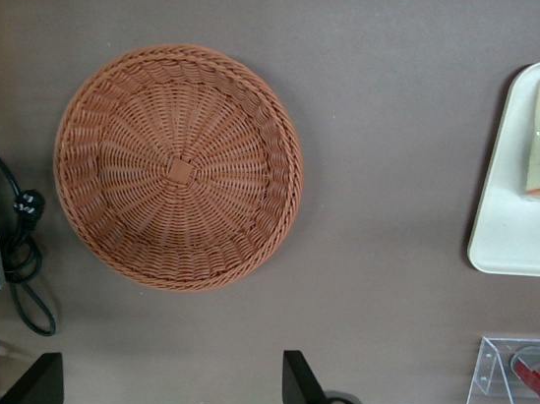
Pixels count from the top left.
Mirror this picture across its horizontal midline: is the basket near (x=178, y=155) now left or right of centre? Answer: left
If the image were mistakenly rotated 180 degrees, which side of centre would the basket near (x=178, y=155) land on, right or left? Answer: right
